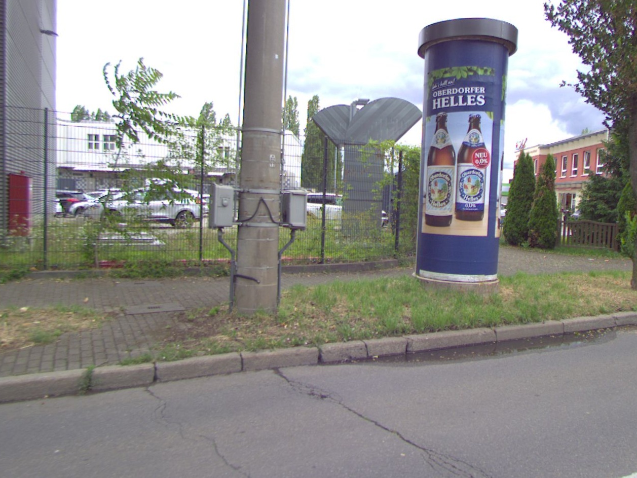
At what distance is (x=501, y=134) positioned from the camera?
7.75 meters

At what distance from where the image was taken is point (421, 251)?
27.1 feet

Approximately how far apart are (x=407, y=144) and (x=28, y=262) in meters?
8.22

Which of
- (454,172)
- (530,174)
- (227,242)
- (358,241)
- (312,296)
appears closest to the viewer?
(227,242)

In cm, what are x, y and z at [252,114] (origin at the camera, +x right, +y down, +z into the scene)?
(-80, -146, 615)

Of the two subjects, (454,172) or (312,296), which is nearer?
(312,296)

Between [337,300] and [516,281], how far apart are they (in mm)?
3852

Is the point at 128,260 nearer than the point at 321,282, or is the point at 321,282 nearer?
the point at 321,282

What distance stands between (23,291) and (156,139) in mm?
3369

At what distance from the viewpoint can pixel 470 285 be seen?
7753 mm

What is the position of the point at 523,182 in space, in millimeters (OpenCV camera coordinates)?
(7541, -1981, 18098)

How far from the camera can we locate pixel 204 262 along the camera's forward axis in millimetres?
9645

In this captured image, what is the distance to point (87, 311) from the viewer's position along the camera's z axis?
20.4 ft

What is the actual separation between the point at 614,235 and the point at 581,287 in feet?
37.7

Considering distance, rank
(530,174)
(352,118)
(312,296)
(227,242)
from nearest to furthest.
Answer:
(227,242), (312,296), (352,118), (530,174)

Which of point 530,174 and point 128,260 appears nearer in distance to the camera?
point 128,260

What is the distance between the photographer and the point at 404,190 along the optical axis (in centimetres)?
1196

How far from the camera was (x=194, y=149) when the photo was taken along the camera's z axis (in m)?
9.19

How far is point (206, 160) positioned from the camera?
9454 millimetres

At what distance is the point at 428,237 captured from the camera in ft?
26.6

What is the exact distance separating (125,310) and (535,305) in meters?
5.55

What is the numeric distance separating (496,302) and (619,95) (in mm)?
4437

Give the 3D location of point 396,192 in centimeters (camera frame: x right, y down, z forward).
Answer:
(183, -104, 1169)
